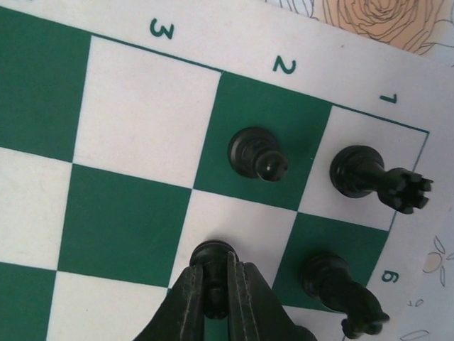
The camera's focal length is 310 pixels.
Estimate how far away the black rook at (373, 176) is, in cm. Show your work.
Actual span ≈ 2.8 cm
Edges: (330, 163), (425, 192)
Apparent span = √((425 - 330)² + (192 - 163)²) = 99 px
Distance = focal length · actual span / apparent span = 310 · 2.8 / 99 = 8.8 cm
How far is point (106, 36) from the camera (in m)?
0.08
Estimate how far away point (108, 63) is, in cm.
8.5
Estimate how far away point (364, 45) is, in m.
0.09
